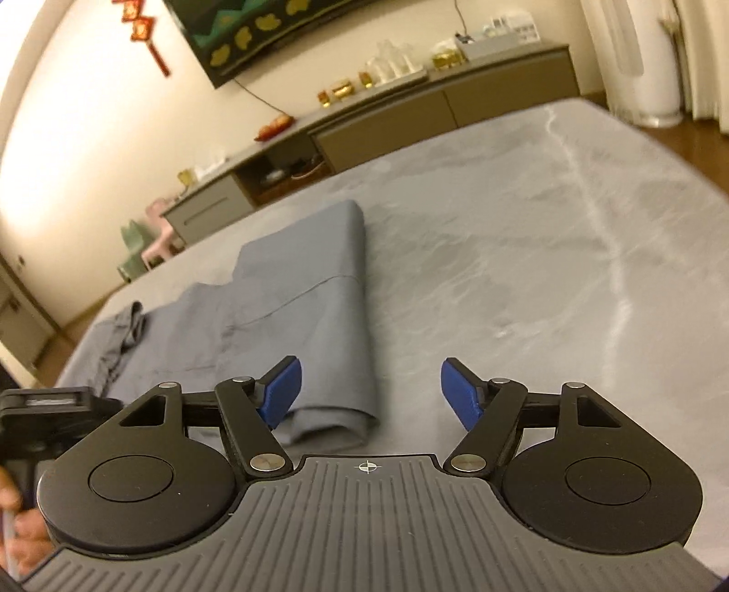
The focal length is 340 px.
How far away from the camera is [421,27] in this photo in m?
1.230

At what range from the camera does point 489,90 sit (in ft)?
3.748

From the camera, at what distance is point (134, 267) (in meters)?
2.093

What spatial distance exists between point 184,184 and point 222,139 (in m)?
0.410

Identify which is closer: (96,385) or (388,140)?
(96,385)

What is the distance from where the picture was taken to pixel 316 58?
4.517ft

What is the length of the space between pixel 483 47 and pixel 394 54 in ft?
1.378

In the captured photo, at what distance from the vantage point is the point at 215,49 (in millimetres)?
1250

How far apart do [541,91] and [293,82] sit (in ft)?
3.938

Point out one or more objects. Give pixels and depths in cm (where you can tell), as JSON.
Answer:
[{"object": "grey-blue shirt", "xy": [292, 301]}, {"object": "low cabinet", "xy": [410, 114], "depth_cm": 124.7}]

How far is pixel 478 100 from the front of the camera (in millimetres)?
1176

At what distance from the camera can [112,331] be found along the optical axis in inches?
17.56

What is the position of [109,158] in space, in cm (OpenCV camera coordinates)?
(-188.0, -98.9, 175.6)

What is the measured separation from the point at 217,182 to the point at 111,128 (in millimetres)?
1132

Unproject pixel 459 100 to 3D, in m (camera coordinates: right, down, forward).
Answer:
(0.362, -0.796, 1.189)

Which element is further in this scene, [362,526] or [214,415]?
[214,415]

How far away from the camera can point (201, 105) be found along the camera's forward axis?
1.553 m

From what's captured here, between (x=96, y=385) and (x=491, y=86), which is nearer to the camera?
(x=96, y=385)
